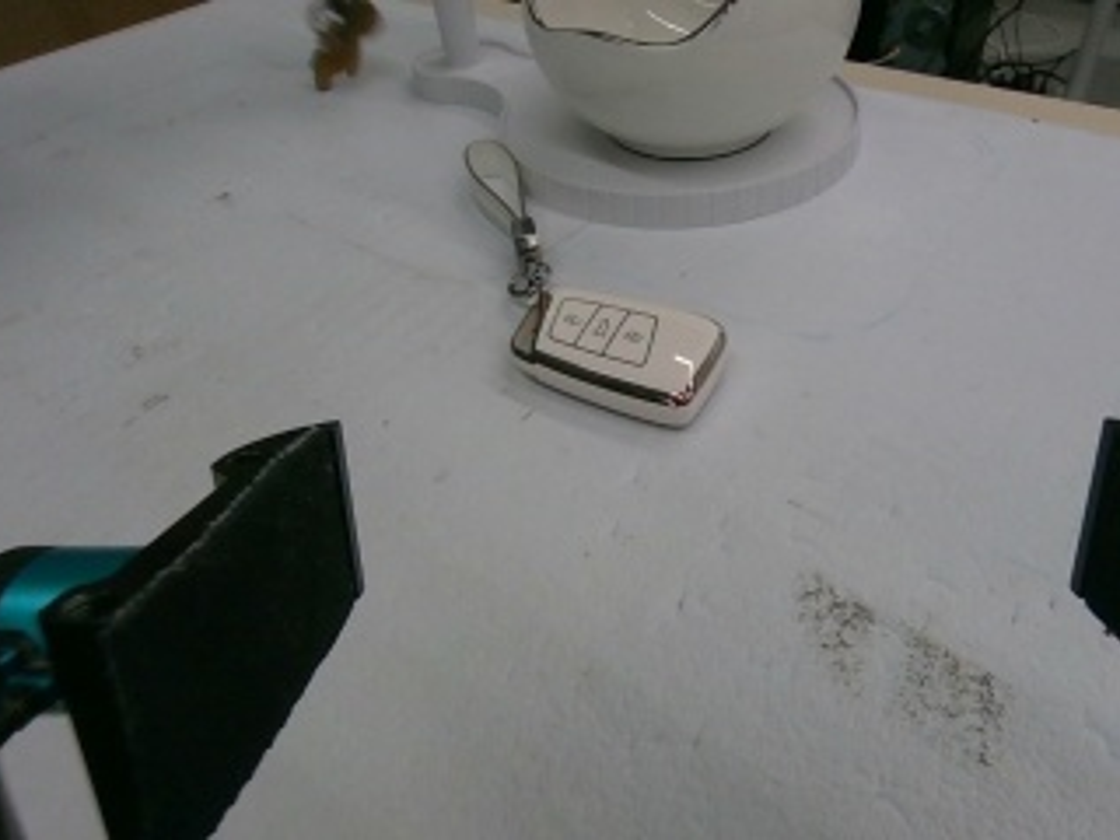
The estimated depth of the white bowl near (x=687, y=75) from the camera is 10.5 in.
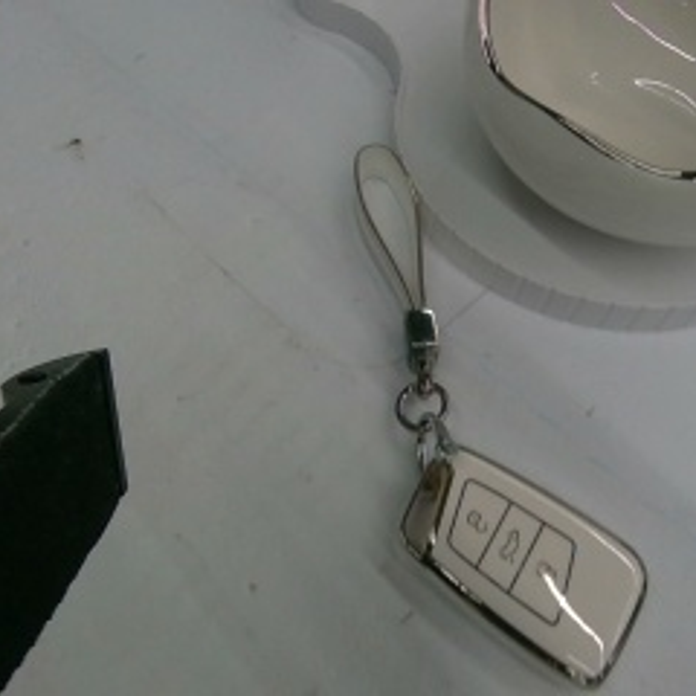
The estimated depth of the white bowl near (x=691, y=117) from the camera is 9.2 in.
